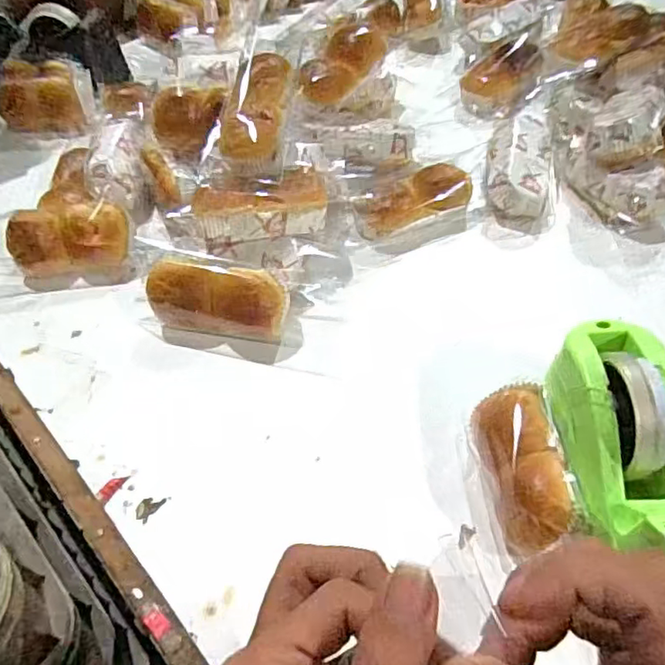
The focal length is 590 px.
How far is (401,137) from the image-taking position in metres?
0.72

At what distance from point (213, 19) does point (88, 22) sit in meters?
0.22

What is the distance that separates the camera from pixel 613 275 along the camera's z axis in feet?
2.06

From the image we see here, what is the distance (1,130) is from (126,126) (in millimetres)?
273

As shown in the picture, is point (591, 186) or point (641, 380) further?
point (591, 186)

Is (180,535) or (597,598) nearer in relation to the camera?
(597,598)

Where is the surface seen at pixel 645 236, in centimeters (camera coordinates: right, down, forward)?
(34.7, -10.7, 65.8)

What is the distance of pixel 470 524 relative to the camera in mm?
471

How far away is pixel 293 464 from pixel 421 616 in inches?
13.42

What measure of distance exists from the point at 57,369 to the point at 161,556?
235 mm

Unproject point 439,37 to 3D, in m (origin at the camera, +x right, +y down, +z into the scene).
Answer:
(0.174, -0.480, 0.964)

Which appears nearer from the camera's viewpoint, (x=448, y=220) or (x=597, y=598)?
(x=597, y=598)

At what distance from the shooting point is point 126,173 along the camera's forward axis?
72.0 cm

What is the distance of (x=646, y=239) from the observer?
0.66m

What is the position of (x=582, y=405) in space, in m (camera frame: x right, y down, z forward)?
(0.181, 0.053, 0.427)

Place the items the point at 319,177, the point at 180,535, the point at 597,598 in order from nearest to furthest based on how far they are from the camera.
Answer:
the point at 597,598, the point at 180,535, the point at 319,177

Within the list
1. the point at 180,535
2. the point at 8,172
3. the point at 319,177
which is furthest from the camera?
the point at 8,172

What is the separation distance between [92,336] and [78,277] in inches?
3.78

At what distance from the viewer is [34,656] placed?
14.36 inches

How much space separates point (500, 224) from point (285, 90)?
0.937 ft

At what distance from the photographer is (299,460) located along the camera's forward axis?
20.39 inches

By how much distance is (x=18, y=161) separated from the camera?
2.796ft

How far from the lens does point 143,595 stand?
1.432 ft
